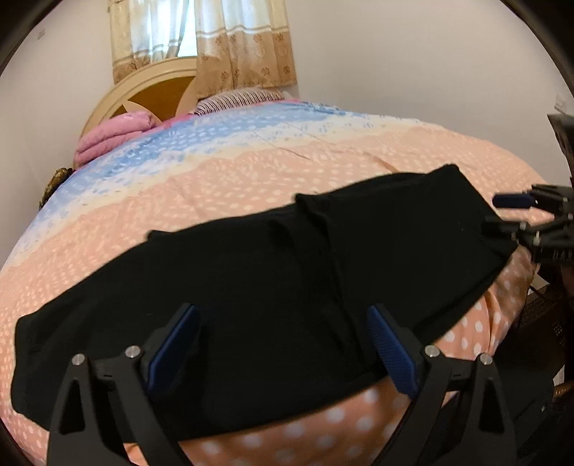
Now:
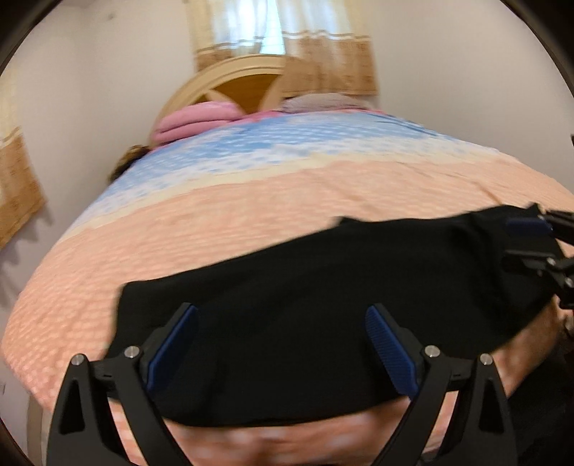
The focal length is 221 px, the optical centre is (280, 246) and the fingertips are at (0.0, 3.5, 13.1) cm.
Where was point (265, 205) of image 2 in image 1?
[124, 224]
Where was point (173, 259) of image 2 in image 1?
[53, 290]
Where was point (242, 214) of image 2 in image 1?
[105, 238]
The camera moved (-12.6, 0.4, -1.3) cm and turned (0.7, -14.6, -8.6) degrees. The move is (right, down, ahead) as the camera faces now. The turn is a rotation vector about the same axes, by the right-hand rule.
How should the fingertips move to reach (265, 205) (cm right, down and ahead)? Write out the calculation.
Same point in image 1: (124, 224)
Lens distortion: too large to triangulate
Depth by eye ≈ 32.1 cm
Right of the camera = (x − centre x) × depth / focal length = (265 − 280) × 32.1 / 221 = -2.2 cm
Down from the camera = (y − centre y) × depth / focal length = (205 − 246) × 32.1 / 221 = -6.0 cm
Offset = (right, down, depth) − fingertips = (-2.2, -6.0, 32.1) − (0.0, 3.5, 13.1) = (-2.2, -9.5, 19.0) cm
Would closing now pinch that exact spot? no
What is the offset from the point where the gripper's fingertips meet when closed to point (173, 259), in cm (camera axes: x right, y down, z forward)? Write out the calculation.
Same point in image 1: (53, 290)
Lens distortion: too large to triangulate
Depth by eye ≈ 25.7 cm
Right of the camera ≈ -13.6 cm
Down from the camera ≈ 1.7 cm
Offset = (right, down, depth) − fingertips = (-13.6, 1.7, 25.7) − (0.0, 3.5, 13.1) = (-13.6, -1.8, 12.6) cm
Would closing now pinch that exact spot? no
